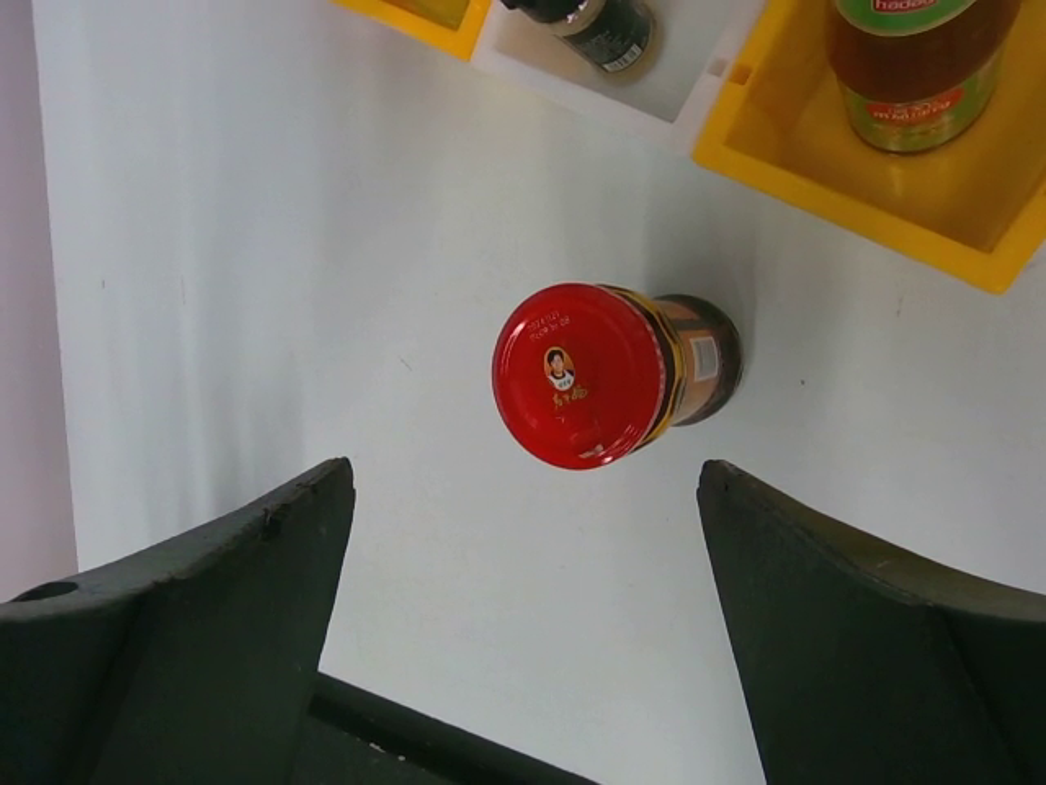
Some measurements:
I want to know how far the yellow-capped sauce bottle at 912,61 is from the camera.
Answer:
About 185 mm from the camera.
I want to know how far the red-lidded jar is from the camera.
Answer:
Estimated at 216 mm.
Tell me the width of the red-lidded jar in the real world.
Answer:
60 mm
